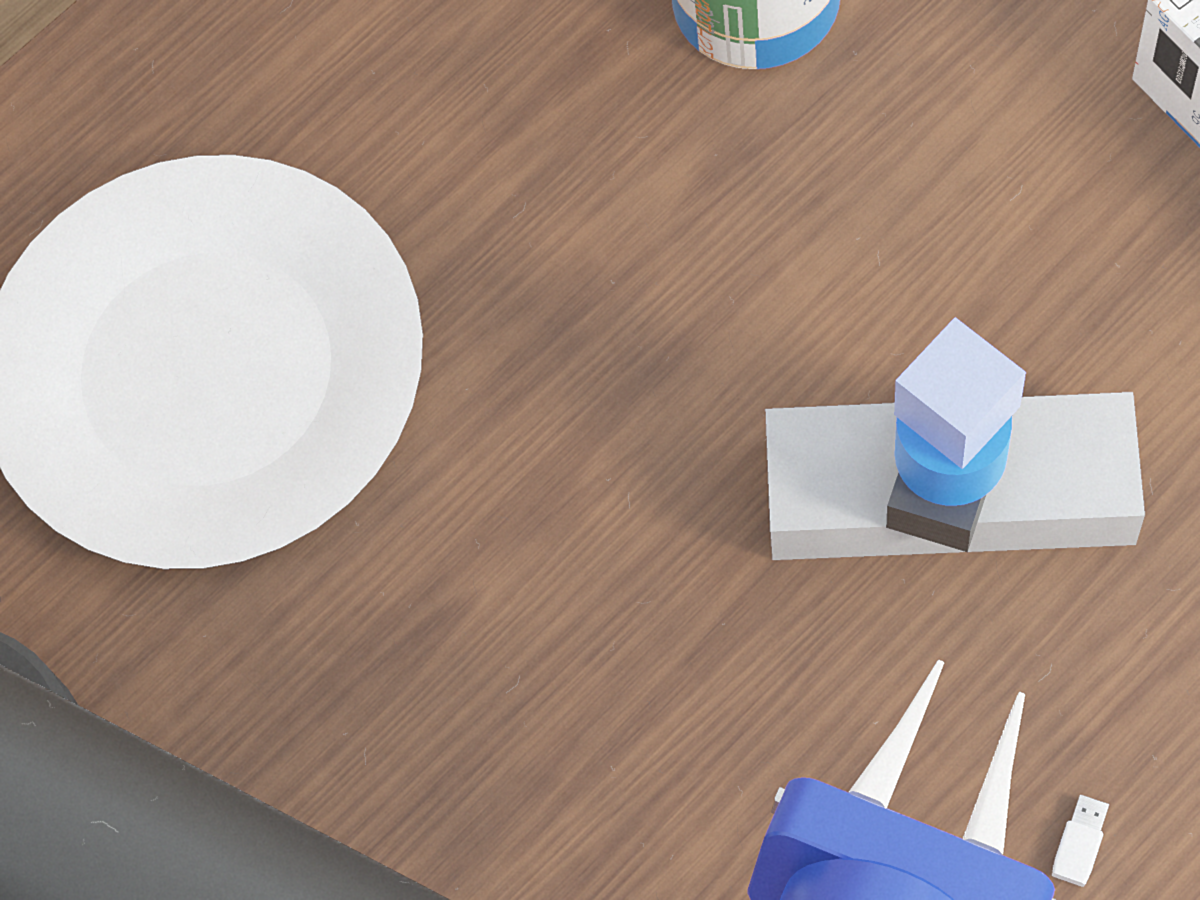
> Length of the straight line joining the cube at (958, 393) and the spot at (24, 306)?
I'd say 0.43 m.
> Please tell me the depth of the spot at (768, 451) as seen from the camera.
Its depth is about 1.13 m.
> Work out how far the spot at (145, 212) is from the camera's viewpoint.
Roughly 1.22 m.
